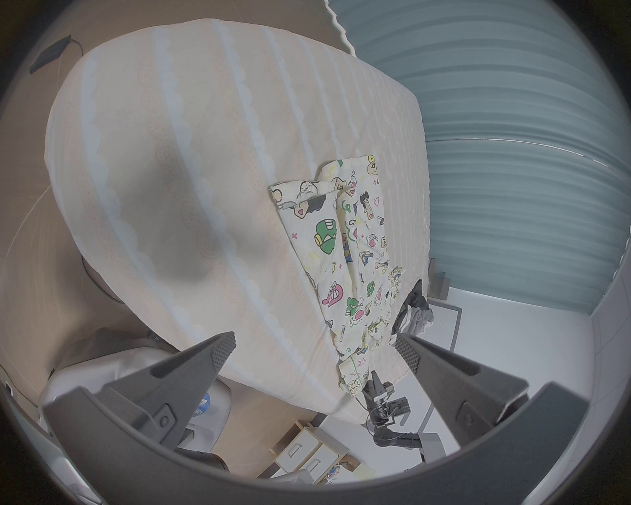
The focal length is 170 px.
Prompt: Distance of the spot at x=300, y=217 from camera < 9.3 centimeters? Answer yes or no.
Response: No

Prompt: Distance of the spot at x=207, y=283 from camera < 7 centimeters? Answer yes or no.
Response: No

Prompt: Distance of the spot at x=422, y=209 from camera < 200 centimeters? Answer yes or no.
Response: Yes

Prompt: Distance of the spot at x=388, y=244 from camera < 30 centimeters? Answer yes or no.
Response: No

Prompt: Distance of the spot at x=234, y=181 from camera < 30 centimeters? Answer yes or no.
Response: Yes

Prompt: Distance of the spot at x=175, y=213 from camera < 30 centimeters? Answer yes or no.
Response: Yes

